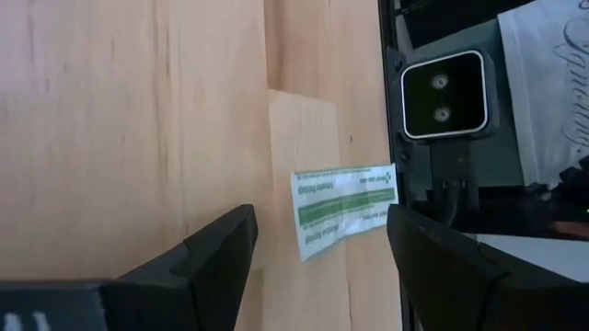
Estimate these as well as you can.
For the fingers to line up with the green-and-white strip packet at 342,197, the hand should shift 0.012 m to the right.
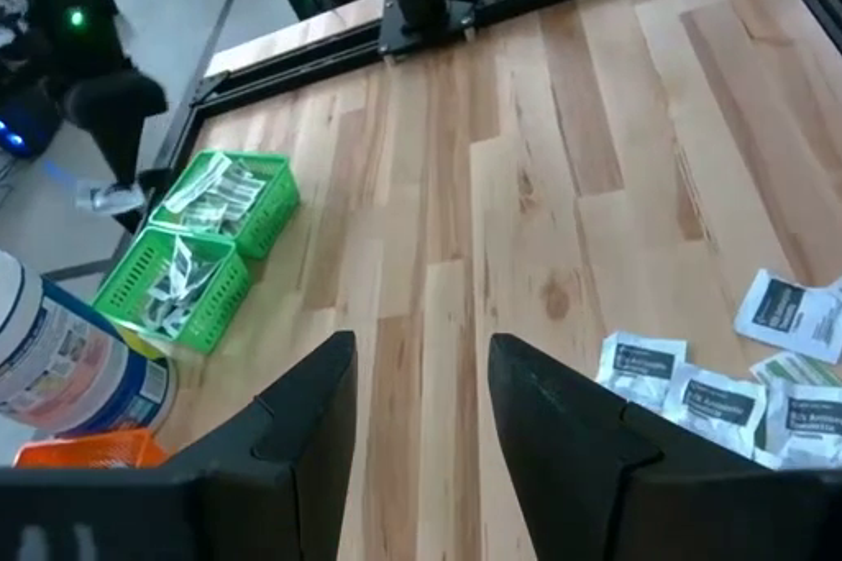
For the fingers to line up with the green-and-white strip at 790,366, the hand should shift 0.241 m to the right.
